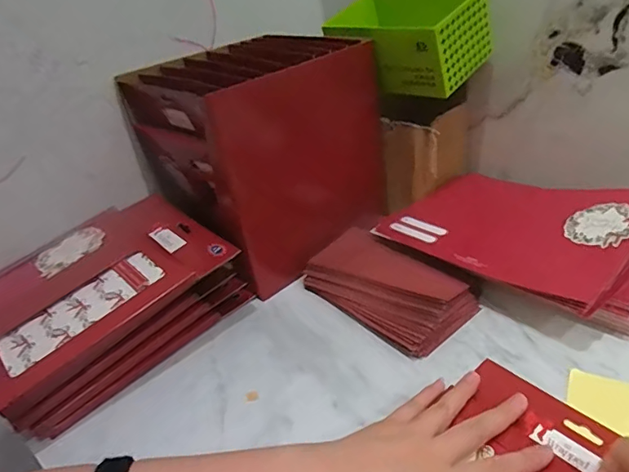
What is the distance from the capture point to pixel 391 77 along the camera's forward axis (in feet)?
1.95

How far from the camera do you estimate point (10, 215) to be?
1.865ft

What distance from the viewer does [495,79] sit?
0.62m

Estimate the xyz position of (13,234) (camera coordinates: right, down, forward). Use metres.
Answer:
(-0.339, -0.001, 0.579)

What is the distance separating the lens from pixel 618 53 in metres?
0.51

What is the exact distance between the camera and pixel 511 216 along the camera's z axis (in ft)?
1.81

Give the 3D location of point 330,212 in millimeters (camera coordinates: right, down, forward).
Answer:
(22, -31, 656)

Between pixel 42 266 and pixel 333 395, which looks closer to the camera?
pixel 333 395

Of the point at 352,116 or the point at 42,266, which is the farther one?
the point at 352,116

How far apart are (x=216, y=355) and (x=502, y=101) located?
18.41 inches

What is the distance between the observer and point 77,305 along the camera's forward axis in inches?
18.43

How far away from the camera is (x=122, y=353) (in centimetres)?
47.2

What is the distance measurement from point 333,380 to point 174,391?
14.9 centimetres

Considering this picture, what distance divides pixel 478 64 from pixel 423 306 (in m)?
0.31

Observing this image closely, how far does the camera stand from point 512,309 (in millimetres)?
495

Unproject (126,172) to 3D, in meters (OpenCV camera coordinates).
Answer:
(-0.232, -0.078, 0.627)

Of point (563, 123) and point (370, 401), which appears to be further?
point (563, 123)

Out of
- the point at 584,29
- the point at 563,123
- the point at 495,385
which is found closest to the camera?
the point at 495,385

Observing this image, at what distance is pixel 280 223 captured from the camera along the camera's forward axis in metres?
0.62

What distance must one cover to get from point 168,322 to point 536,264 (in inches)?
14.37

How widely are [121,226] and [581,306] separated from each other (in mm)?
480

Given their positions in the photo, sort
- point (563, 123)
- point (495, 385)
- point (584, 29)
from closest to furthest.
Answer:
point (495, 385) → point (584, 29) → point (563, 123)

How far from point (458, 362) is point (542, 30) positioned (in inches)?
15.33
